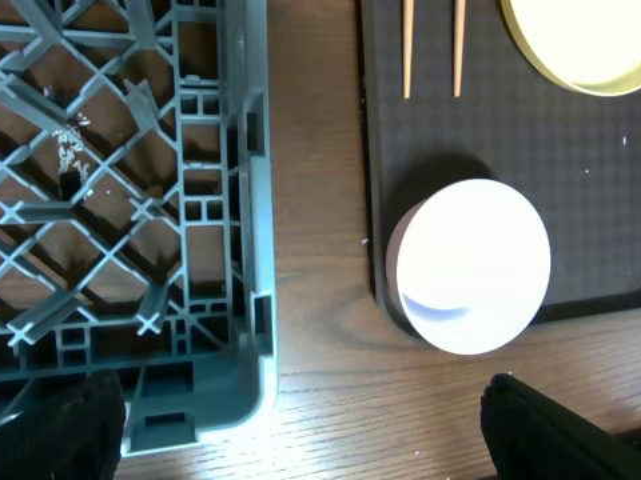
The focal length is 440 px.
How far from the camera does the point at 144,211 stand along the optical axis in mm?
263

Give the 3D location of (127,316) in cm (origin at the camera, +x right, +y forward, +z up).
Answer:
(-12.4, 27.2, -4.9)

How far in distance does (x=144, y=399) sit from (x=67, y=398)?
0.171m

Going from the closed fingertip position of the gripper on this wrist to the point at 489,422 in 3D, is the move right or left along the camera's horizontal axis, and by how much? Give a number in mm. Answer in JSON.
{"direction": "right", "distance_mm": 41}

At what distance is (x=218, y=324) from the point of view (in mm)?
286

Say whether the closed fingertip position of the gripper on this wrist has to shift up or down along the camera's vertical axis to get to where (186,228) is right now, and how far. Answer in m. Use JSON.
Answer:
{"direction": "up", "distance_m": 0.041}

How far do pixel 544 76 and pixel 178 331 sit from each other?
34.3 centimetres

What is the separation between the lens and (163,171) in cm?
27.7

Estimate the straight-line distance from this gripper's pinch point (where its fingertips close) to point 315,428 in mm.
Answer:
252

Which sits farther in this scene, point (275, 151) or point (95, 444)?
point (275, 151)

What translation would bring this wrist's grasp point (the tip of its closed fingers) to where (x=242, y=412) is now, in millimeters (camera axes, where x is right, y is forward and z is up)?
(-34, 114, -50)

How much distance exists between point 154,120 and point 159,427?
16.0 cm

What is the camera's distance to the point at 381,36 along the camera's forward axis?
0.315 metres

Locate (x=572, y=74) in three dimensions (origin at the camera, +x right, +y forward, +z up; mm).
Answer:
(206, 361, 137)

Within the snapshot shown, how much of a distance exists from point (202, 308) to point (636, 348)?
0.393 meters

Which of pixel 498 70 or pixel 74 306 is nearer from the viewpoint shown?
pixel 74 306

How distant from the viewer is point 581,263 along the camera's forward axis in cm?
37.9

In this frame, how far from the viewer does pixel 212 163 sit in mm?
279

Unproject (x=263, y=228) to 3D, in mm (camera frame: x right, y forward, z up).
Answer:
(-27, 203, 5)

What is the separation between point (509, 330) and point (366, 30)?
0.238 meters

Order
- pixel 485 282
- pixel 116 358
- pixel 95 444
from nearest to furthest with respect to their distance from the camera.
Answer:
pixel 95 444, pixel 116 358, pixel 485 282

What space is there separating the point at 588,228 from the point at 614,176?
0.053 meters

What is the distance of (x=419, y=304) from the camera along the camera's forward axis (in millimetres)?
335

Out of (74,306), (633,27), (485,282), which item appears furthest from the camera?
(633,27)

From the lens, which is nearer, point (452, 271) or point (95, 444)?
point (95, 444)

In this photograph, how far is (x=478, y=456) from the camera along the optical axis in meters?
0.365

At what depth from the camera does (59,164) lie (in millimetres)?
261
